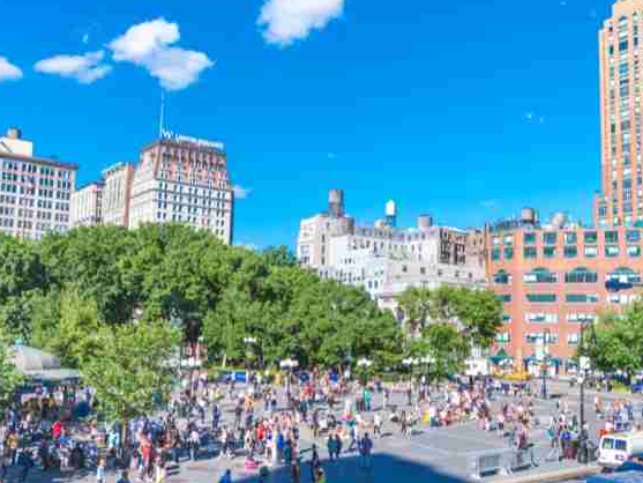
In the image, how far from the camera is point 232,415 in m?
45.2

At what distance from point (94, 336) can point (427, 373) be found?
39175 millimetres

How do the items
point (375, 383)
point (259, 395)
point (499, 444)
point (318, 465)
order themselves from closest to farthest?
point (318, 465), point (499, 444), point (259, 395), point (375, 383)

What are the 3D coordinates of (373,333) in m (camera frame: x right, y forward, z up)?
(5.35, 71.73, -9.47)

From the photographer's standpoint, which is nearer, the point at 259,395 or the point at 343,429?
the point at 343,429

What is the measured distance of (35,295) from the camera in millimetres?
59197

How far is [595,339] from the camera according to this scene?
7162 cm

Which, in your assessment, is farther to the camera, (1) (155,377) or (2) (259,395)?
(2) (259,395)

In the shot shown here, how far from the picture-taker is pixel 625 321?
68.8 m

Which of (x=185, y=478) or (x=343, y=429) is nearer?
(x=185, y=478)

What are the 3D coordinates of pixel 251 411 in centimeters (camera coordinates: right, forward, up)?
(-415, 4129, -1007)

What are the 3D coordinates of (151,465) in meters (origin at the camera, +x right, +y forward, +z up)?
(-6.95, 28.70, -9.17)

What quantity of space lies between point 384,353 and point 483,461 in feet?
144

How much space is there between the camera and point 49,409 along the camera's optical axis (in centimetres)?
4150

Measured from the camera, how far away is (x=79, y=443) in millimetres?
32449

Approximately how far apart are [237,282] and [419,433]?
41.3 metres

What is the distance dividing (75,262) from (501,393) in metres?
45.4

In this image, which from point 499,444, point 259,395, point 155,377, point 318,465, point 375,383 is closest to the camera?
point 318,465

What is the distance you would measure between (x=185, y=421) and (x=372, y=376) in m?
33.0

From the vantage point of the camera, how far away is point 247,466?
29.9 metres

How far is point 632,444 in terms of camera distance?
31.0m

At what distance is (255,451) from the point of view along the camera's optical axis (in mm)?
33474

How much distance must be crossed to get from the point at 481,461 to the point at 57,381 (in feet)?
80.3
